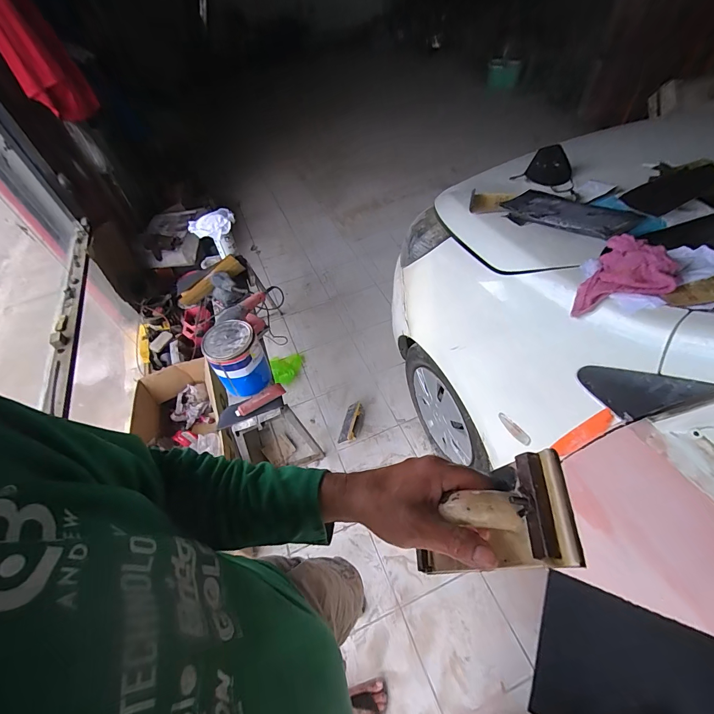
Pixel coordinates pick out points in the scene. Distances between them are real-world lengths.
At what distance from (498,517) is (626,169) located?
103.5 centimetres

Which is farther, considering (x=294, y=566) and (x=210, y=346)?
(x=210, y=346)

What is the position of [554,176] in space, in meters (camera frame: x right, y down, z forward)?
(0.530, -0.483, 0.941)

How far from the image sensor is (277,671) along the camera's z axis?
0.976ft

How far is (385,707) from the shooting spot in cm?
108.1

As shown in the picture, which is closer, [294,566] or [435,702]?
[294,566]

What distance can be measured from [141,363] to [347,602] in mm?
2123

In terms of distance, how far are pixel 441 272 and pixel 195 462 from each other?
84.8cm

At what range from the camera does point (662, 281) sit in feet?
1.788

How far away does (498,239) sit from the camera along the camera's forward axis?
90.4 cm

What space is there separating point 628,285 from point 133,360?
261.0 cm

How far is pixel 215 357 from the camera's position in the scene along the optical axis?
115.1cm

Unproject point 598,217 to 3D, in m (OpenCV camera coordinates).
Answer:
(0.491, -0.283, 0.715)

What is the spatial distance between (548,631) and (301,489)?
0.216m

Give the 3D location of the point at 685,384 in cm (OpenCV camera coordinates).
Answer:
(46.0, 3.9, 49.3)

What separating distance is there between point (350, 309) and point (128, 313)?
143.2 centimetres

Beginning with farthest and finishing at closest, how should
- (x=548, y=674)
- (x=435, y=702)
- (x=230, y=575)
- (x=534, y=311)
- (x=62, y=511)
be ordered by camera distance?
(x=435, y=702) → (x=534, y=311) → (x=230, y=575) → (x=548, y=674) → (x=62, y=511)

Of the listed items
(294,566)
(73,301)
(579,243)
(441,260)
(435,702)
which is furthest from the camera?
(73,301)

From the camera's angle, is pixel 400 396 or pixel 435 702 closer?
pixel 435 702

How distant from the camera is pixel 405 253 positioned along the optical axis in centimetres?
120.9

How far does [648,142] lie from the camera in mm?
928

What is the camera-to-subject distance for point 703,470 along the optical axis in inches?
20.31

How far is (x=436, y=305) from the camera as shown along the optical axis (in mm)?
1078
